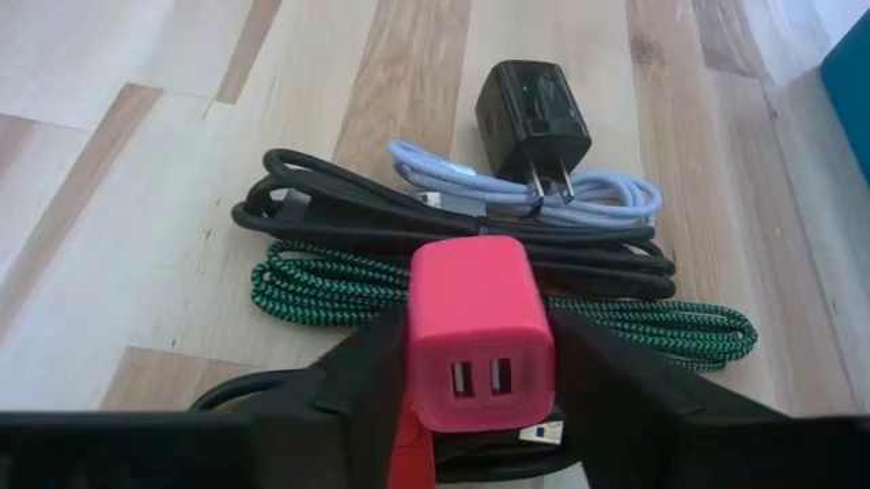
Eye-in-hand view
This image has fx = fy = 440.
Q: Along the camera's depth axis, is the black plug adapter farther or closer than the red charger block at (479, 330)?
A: farther
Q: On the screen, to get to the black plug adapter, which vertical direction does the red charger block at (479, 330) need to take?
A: up
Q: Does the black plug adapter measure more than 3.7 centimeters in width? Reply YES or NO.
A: YES
